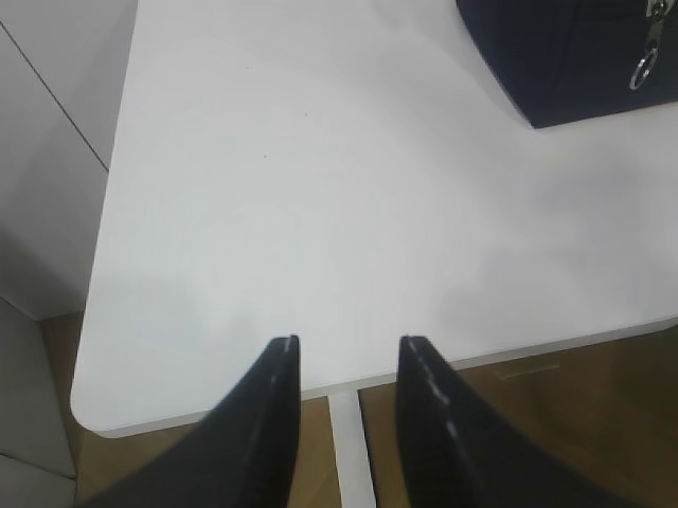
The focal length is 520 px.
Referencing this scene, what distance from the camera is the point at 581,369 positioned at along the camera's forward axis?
121.1cm

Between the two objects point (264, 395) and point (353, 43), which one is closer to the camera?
point (264, 395)

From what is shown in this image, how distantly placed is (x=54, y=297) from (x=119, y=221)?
1.044 metres

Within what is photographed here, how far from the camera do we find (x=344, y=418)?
129.1cm

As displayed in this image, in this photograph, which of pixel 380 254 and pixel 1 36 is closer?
pixel 380 254

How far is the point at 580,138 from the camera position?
42.2cm

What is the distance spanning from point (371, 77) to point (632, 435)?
40.24 inches

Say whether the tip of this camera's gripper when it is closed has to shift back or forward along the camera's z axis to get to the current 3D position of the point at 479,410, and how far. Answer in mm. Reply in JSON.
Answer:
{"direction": "back", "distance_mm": 35}

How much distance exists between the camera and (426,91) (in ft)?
1.579

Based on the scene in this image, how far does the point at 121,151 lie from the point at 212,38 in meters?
0.181

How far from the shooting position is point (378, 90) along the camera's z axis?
1.613 feet

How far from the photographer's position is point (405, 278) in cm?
36.8

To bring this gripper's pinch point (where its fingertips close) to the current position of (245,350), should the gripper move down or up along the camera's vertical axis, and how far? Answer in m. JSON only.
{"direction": "down", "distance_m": 0.045}

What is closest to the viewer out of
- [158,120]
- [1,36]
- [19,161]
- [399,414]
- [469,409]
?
[469,409]

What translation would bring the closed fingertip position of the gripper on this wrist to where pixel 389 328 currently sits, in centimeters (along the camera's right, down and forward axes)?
(3.1, 3.0, 22.7)

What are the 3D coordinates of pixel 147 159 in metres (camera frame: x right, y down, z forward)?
(-0.175, -0.071, 0.479)

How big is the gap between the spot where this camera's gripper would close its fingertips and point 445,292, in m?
0.247

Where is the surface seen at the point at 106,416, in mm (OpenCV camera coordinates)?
(-151, 117, 341)

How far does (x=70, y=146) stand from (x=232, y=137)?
0.586 meters

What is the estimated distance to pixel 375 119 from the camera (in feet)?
1.538

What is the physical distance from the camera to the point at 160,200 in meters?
0.446

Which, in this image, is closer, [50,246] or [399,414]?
[399,414]

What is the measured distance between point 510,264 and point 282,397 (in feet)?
0.986

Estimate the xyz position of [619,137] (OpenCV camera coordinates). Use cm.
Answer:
(22.2, -7.9, 41.7)

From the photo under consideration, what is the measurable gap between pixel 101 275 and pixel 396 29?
1.226 ft

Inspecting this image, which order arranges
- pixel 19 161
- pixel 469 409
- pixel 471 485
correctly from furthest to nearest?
pixel 19 161, pixel 469 409, pixel 471 485

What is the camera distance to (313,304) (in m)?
0.366
